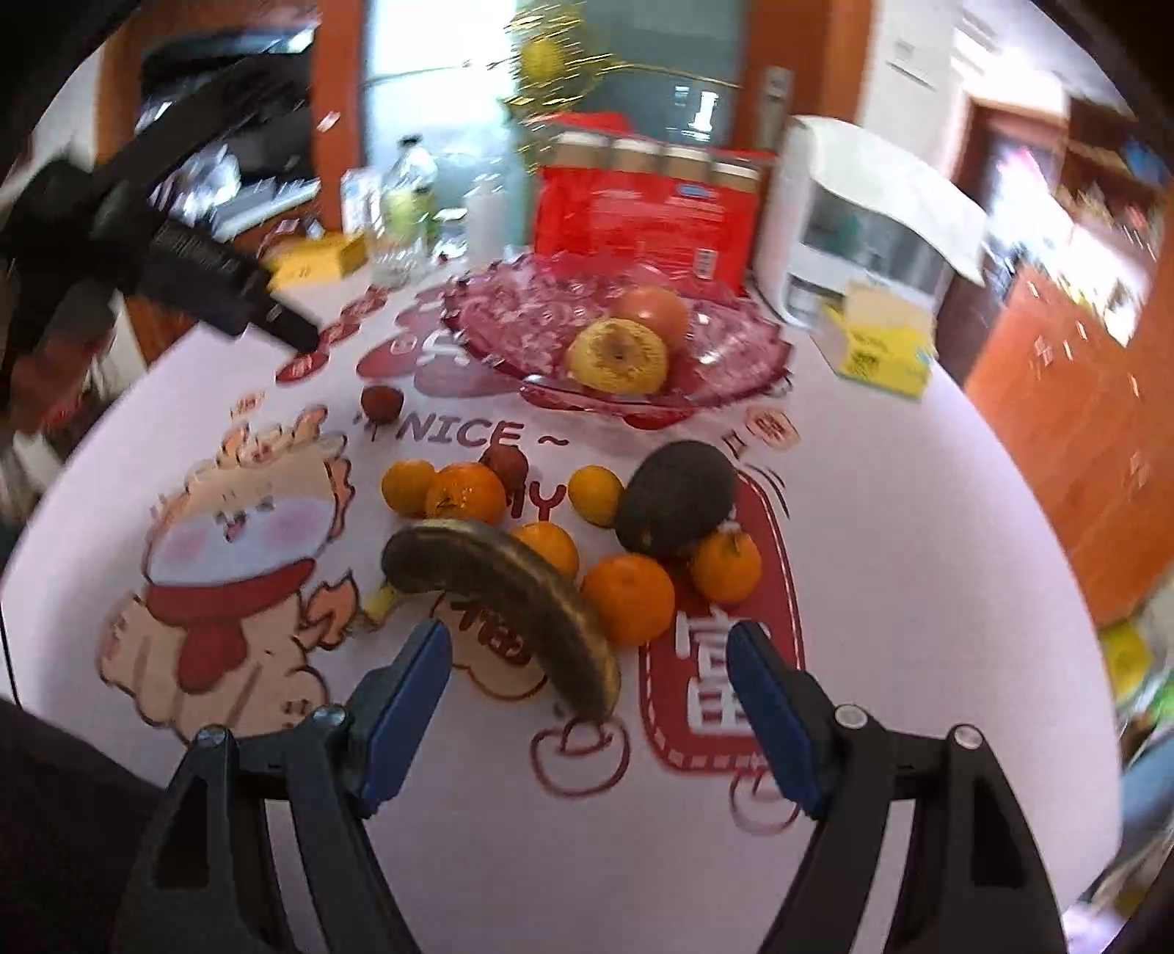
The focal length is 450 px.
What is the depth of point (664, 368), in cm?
32.2
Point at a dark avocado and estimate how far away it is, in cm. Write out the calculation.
Pixel: (679, 498)
Edges: (643, 462), (702, 537)
Span in pixels = √((702 − 643)² + (537 − 462)²) = 95 px
Real span ≈ 5.1 cm
Distance = focal length × real span ÷ span in pixels = 450 × 5.1 ÷ 95 = 24.2 cm
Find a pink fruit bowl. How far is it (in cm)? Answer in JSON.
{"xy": [515, 316], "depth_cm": 37.6}
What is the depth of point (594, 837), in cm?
15.4
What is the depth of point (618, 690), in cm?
18.1
